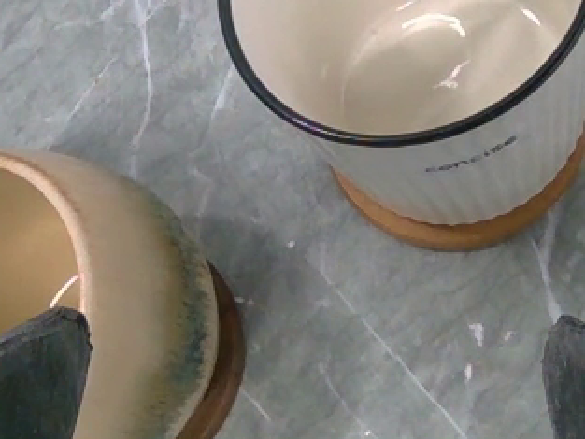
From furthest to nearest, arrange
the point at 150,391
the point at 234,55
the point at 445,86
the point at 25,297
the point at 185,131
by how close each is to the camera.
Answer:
the point at 185,131
the point at 25,297
the point at 445,86
the point at 150,391
the point at 234,55

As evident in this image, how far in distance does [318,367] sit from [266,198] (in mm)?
63

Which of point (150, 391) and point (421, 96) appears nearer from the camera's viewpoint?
point (150, 391)

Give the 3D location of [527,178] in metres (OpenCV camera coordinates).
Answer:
(0.066, -0.011, 0.221)

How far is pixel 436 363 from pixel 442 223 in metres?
0.050

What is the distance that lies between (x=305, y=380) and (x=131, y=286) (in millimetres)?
87

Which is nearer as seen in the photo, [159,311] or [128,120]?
[159,311]

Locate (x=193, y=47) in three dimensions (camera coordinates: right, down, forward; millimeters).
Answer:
(-38, -67, 318)

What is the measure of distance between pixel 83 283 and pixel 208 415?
0.090m

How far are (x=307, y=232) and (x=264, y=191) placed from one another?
23 millimetres

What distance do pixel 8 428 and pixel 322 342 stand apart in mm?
166

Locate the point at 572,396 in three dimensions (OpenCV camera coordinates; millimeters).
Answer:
(45, 29, 126)

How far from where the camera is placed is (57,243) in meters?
0.276

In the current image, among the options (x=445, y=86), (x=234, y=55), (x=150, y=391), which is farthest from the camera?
(x=445, y=86)

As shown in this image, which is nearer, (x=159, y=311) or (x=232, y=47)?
(x=232, y=47)

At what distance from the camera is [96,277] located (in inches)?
7.89

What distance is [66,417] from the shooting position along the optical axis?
0.141 metres

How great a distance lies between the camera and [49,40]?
34.1 centimetres

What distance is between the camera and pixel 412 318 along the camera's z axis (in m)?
0.267

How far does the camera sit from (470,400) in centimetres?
25.5

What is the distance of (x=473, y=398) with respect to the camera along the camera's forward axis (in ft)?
0.835

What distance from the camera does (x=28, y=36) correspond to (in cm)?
34.4

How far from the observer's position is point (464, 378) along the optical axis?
10.12 inches
